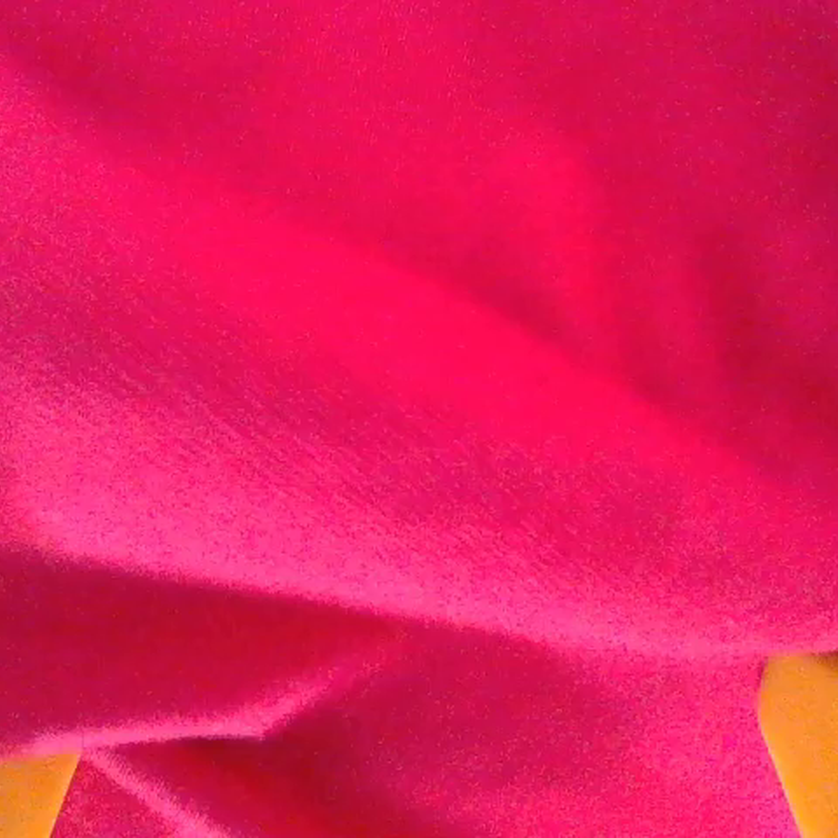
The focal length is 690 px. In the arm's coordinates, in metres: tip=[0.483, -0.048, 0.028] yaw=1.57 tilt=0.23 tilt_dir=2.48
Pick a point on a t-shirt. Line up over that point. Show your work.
T-shirt: at (426, 437)
Going straight down, the gripper lands at: (421, 680)
Offset right in the picture ~ -0.001 m
Offset up in the picture ~ 0.037 m
Picture right, in the arm's axes = (cos(yaw), sin(yaw)) = (cos(1.57), sin(1.57)) = (0.001, 1.000)
Picture up, in the arm's axes = (-sin(yaw), cos(yaw)) = (-1.000, 0.001)
Move = offset right * picture right + offset up * picture up = -0.001 * (0.001, 1.000) + 0.037 * (-1.000, 0.001) = (-0.037, -0.001) m
Target = tip + move = (0.483, -0.048) + (-0.037, -0.001) = (0.446, -0.049) m
Distance to move = sqrt((-0.037)**2 + (-0.001)**2) = 0.037 m
Lined up before moving (within 0.02 m)? 0.037 >= 0.02, so no
